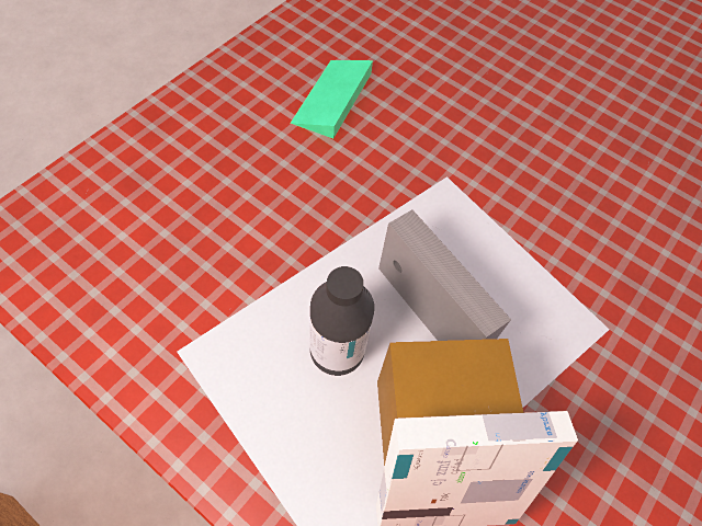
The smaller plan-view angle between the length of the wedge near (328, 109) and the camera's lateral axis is 67 deg.
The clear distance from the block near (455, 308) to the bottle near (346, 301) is 2.5 inches.
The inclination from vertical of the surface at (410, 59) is 90 deg.
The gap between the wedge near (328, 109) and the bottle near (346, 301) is 10.1 inches.
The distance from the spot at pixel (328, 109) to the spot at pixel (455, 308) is 13.4 inches.
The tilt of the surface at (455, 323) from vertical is 0 deg.
